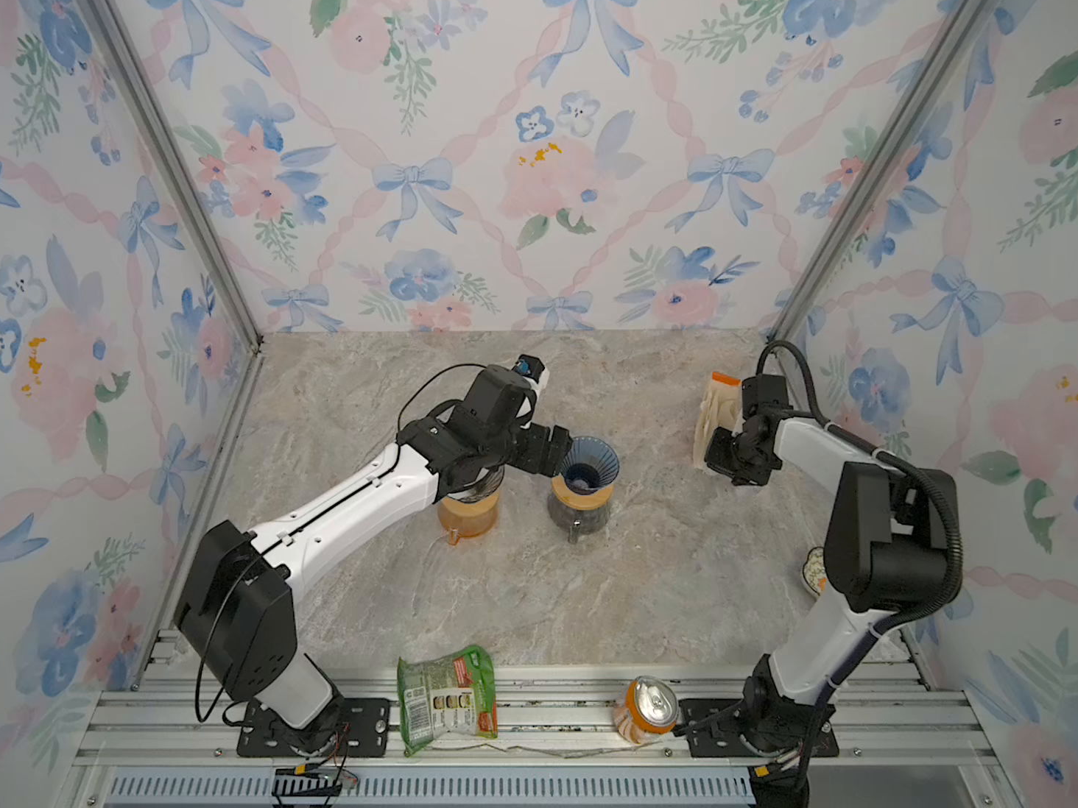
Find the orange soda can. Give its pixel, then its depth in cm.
(646, 697), 68.2 cm
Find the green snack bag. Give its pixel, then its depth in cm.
(451, 695), 75.1 cm
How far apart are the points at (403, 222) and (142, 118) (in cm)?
43.6
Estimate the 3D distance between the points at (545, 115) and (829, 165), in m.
0.511
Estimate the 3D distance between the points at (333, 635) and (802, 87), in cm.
111.7
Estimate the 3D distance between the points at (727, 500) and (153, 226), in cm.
109.1
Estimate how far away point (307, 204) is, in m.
1.016
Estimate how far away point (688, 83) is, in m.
0.861
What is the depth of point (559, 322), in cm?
124.8
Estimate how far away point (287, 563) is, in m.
0.444
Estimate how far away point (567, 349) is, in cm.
121.7
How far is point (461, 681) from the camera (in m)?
0.770
